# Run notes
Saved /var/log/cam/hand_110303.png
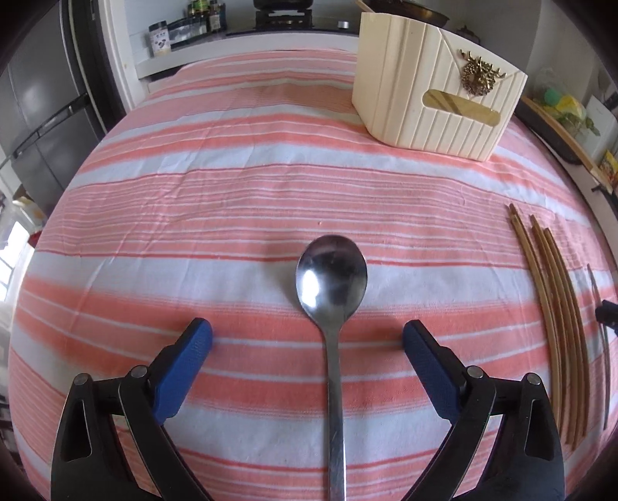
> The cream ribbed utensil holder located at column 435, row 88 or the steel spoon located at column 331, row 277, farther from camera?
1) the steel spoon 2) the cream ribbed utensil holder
2) the cream ribbed utensil holder
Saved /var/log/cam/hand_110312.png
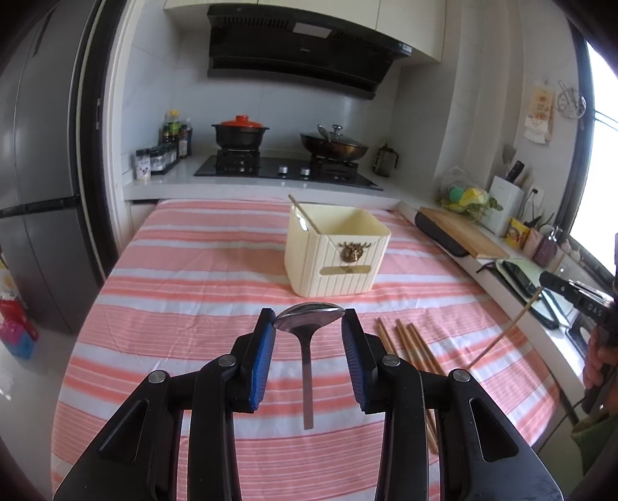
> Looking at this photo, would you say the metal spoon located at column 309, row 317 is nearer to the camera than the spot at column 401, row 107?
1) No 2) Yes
2) Yes
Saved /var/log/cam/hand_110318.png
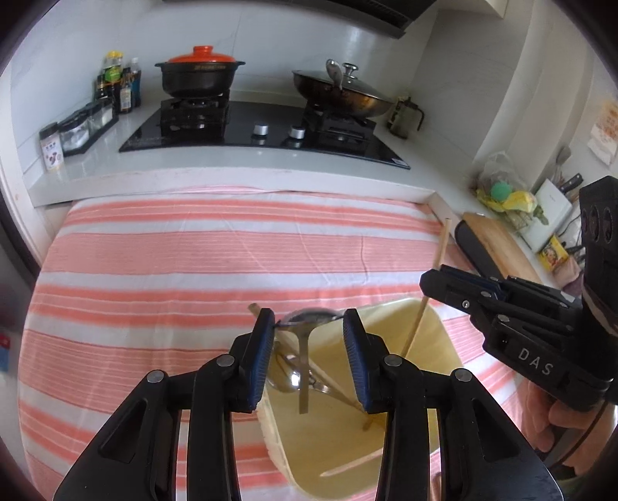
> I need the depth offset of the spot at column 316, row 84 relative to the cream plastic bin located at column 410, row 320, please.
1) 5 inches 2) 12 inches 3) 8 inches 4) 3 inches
2) 12 inches
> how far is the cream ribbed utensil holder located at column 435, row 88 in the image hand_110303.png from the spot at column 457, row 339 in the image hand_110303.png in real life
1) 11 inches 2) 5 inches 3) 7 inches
3) 7 inches
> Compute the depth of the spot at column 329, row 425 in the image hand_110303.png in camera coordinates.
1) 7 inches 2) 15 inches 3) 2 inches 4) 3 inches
4) 3 inches
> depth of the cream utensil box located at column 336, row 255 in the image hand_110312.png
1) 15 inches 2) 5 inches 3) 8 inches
1) 15 inches
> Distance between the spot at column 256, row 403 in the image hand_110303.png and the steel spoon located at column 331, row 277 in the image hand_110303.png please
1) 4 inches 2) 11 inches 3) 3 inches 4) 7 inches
3) 3 inches
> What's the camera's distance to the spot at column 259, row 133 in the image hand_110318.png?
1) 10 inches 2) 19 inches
2) 19 inches
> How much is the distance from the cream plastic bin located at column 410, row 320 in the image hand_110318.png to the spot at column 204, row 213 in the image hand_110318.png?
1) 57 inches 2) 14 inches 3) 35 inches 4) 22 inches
2) 14 inches
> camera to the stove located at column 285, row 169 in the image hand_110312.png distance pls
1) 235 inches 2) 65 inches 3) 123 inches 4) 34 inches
4) 34 inches
